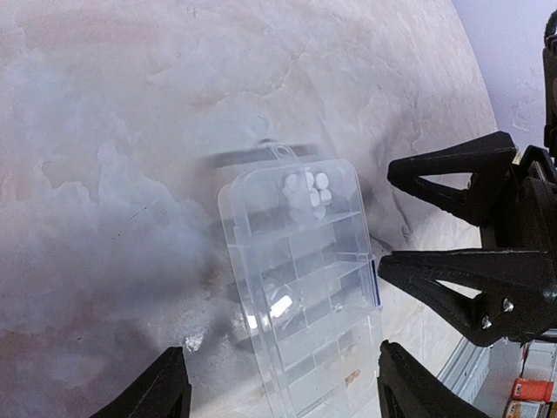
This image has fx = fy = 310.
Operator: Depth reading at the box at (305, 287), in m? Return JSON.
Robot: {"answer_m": 0.143}
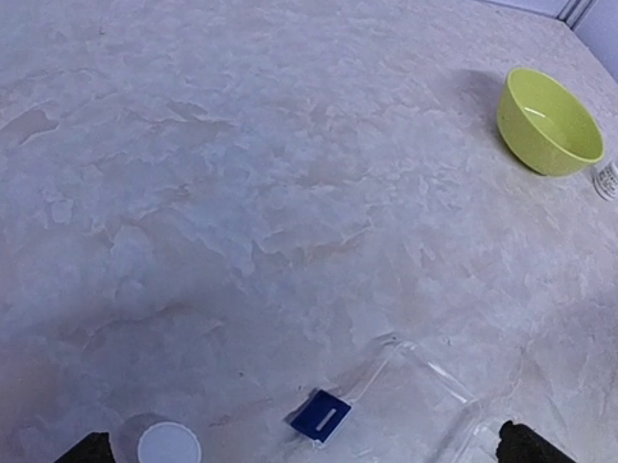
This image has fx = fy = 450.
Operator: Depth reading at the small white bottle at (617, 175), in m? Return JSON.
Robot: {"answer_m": 0.368}
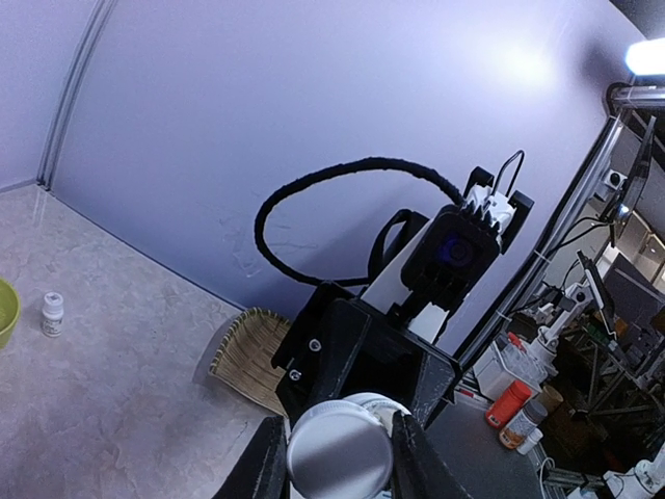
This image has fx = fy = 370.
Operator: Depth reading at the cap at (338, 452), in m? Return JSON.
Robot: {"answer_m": 0.085}
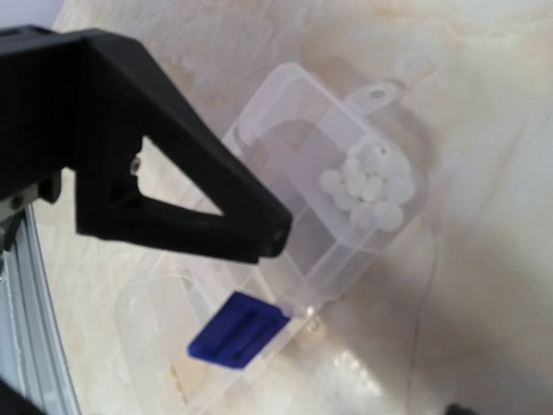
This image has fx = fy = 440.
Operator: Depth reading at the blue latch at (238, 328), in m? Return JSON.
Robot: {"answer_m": 0.118}
